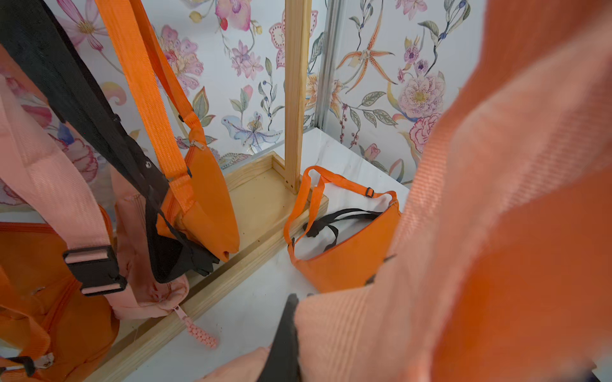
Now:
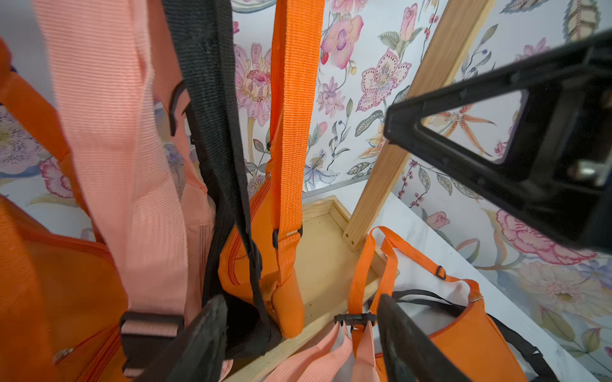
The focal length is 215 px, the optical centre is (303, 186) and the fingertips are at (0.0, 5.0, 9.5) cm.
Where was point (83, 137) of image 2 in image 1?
out of view
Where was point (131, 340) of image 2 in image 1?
[78, 267]
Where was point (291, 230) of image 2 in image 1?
[177, 172]
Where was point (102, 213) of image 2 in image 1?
[15, 184]
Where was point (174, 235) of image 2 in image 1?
[78, 190]
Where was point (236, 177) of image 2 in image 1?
[108, 144]
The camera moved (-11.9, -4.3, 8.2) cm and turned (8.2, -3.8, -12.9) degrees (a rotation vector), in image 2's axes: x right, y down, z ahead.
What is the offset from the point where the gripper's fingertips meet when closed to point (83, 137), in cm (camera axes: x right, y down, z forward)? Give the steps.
Match in image 1: out of view, so can't triangulate
Depth: about 9.8 cm
Right of the camera = (x - centre x) * depth / focal length = (83 - 303) * 9.8 / 215 = -10.0 cm
Down from the camera = (y - centre y) * depth / focal length = (137 - 186) * 9.8 / 215 = -2.2 cm
Offset = (right, down, depth) - fingertips = (-10.0, -2.2, 9.8) - (0.0, 5.0, 9.5) = (-10.0, -7.2, 0.3) cm
Would the fingertips close on that exact spot? no
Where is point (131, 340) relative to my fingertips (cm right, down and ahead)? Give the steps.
Match in image 1: (78, 267)
Lens distortion: small
Without the rotation = (78, 267) rotated by (-8.2, 3.8, 12.9) degrees = (81, 246)
Disparity in y = 246 - 340 = -94 px
Pixels from centre = 246 - 186 = 60 px
Depth = (focal length * move down - pixels from centre * move ahead) / disparity = (215 * (-4.3) - 60 * 8.2) / (-94) = (-924.5 - 492) / (-94) = -1416.5 / (-94) = 15.1 cm
Right of the camera: about -12.1 cm
Down from the camera: about 10.2 cm
Offset = (right, down, depth) - fingertips = (-12.1, 10.2, 15.1) - (0.0, 5.0, 9.5) = (-12.1, 5.2, 5.6) cm
Would the fingertips close on that exact spot? no
